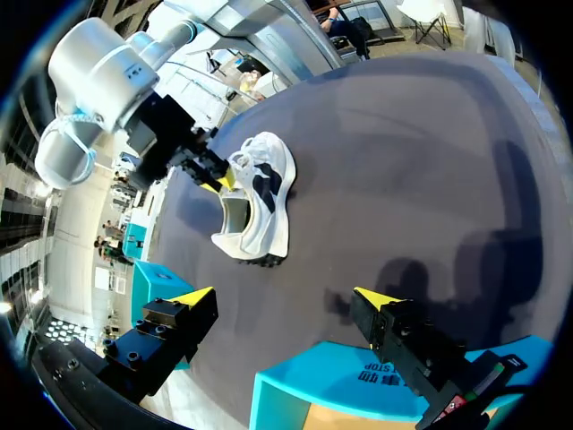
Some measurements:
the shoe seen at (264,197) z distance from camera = 0.310 m
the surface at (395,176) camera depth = 0.248 m
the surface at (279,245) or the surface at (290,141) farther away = The surface at (290,141)
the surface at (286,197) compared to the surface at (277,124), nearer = The surface at (286,197)
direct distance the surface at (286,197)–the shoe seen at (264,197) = 0.068 m
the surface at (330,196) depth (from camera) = 0.308 m
